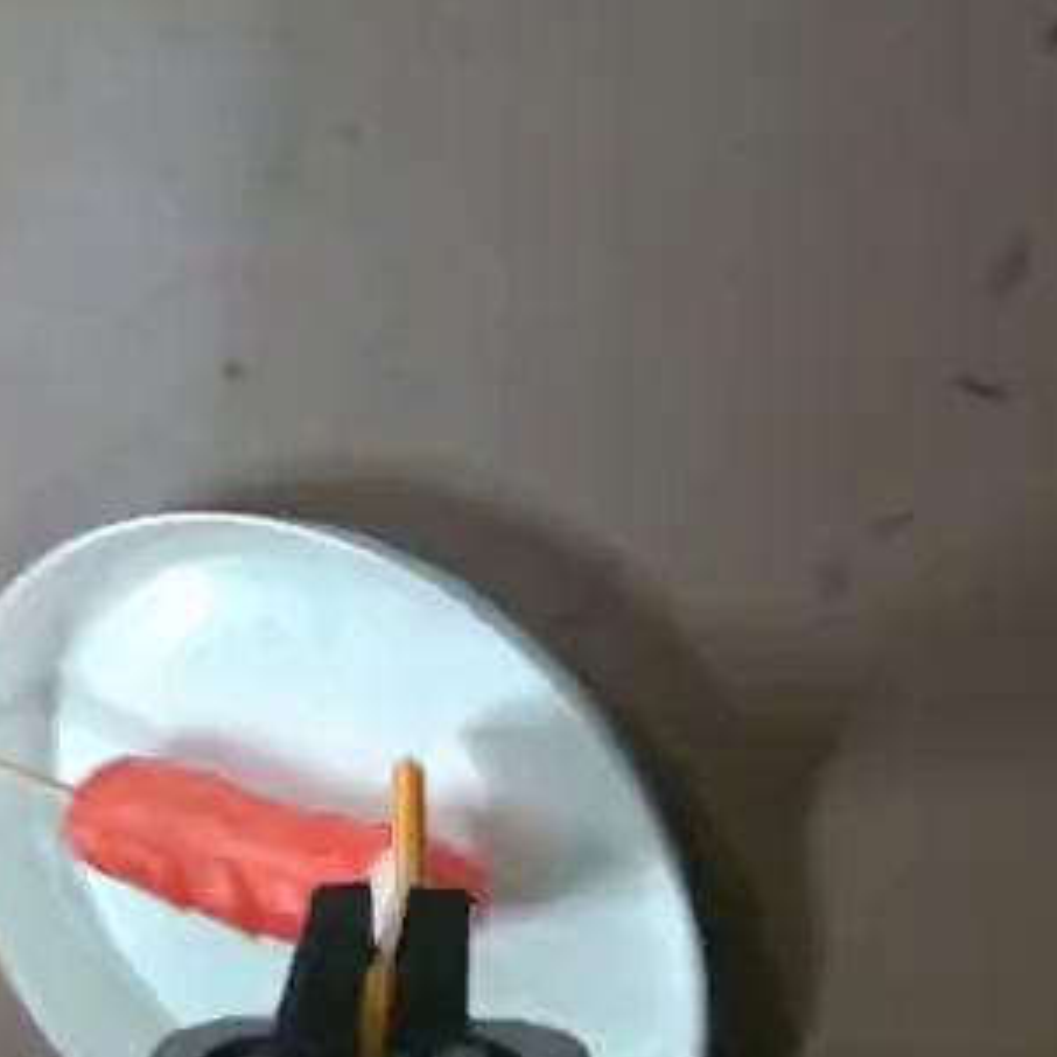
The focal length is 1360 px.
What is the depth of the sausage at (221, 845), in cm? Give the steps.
Real size ≈ 2.7 cm
Opposite edges: (202, 912), (240, 784)
Size in the image = sqrt((240 - 202)^2 + (912 - 784)^2) = 134 px
Distance from the camera = focal length * real size / size in the image = 1360 * 2.7 / 134 = 27.4 cm
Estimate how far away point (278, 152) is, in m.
0.257
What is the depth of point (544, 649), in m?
0.266
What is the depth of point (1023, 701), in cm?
23.1
